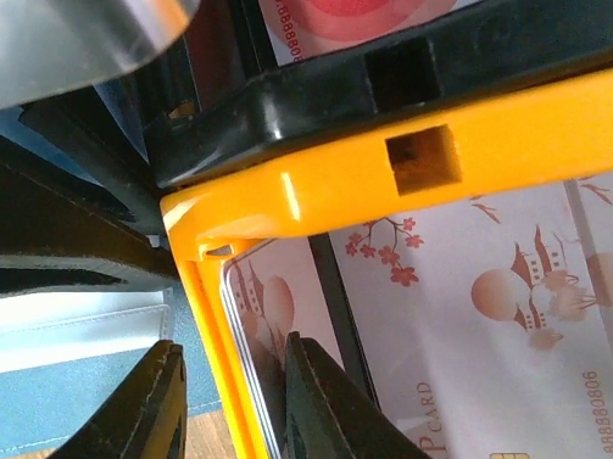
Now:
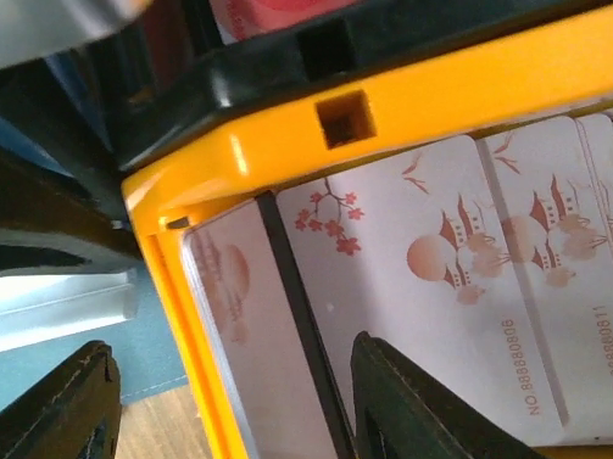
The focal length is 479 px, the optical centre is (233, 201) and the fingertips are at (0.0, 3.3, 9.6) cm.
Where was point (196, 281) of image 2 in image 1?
[235, 320]
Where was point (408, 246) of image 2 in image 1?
[474, 280]
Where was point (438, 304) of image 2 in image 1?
[505, 348]
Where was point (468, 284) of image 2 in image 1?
[543, 327]
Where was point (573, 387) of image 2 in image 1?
out of view
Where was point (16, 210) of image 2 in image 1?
[46, 236]
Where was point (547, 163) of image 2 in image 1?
out of view
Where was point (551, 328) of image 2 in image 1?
out of view
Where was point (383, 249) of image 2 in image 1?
[444, 282]
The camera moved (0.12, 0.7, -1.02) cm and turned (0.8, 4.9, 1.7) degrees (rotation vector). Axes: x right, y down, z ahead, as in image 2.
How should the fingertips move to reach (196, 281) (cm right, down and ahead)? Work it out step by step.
In image 1: (235, 320)
Lens distortion: small
Without the rotation = (235, 320) rotated by (-0.8, -4.9, -1.7) degrees = (198, 328)
Disparity in y = 328 − 281 = 47 px
Pixels from centre = 328 − 201 = 127 px
Depth = (focal length × move down − pixels from centre × move ahead) / disparity = (479 × 0.7 − 127 × (-1.02)) / 47 = (335.3 − (-129.54)) / 47 = 464.84 / 47 = 9.9 cm
Right of the camera = (x − centre x) × depth / focal length = (196 − 233) × 9.9 / 479 = -0.8 cm
Down from the camera = (y − centre y) × depth / focal length = (281 − 201) × 9.9 / 479 = 1.7 cm
Offset = (right, down, depth) − fingertips = (-0.8, 1.7, 9.9) − (0.0, 3.3, 9.6) = (-0.8, -1.6, 0.3) cm
Between the fingers? maybe
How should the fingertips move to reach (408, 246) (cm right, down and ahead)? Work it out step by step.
In image 1: (474, 280)
Lens distortion: small
Without the rotation = (474, 280) rotated by (-0.8, -4.9, -1.7) degrees = (427, 277)
Disparity in y = 277 − 246 = 31 px
Pixels from centre = 277 − 201 = 76 px
Depth = (focal length × move down − pixels from centre × move ahead) / disparity = (479 × 0.7 − 76 × (-1.02)) / 31 = (335.3 − (-77.52)) / 31 = 412.82 / 31 = 13.3 cm
Right of the camera = (x − centre x) × depth / focal length = (408 − 233) × 13.3 / 479 = 4.9 cm
Down from the camera = (y − centre y) × depth / focal length = (246 − 201) × 13.3 / 479 = 1.2 cm
Offset = (right, down, depth) − fingertips = (4.9, 1.2, 13.3) − (0.0, 3.3, 9.6) = (4.9, -2.1, 3.7) cm
Between the fingers? no
